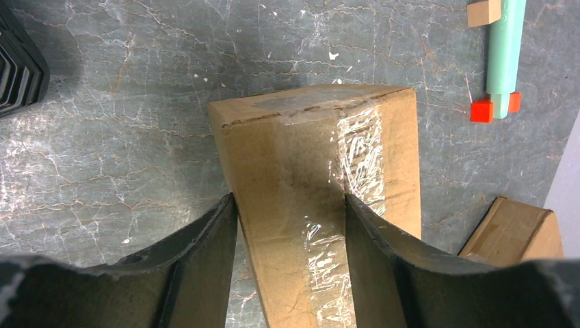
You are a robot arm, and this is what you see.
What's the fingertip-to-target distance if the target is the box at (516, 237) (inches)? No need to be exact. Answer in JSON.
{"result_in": 17}

